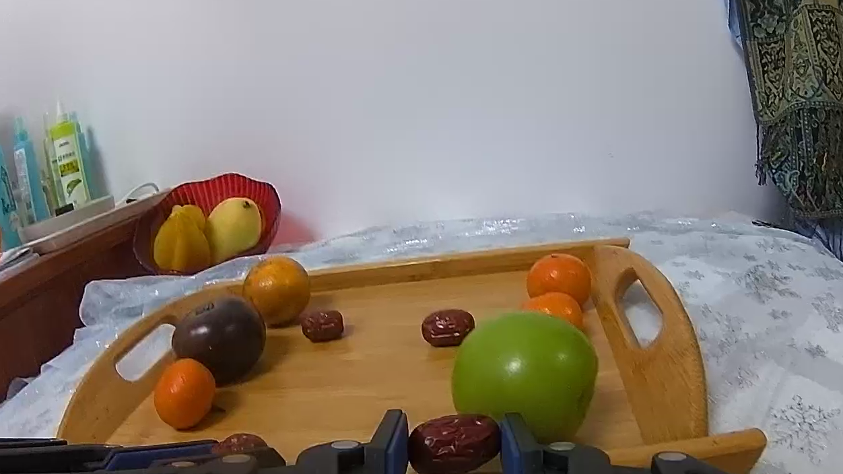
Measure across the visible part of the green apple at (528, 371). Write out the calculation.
True size ≈ 5.7 cm
Edges: (458, 347), (592, 394)
Size in the image = √((592 - 458)² + (394 - 347)²) = 142 px
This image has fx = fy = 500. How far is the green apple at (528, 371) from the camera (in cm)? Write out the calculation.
Depth = focal length × true size / size in the image = 500 × 5.7 / 142 = 20.1 cm
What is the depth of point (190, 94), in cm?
71.5
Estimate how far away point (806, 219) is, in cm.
50.5
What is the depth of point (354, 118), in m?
0.71
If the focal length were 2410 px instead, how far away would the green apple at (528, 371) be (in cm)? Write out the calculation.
Depth = focal length × true size / size in the image = 2410 × 5.7 / 142 = 96.7 cm
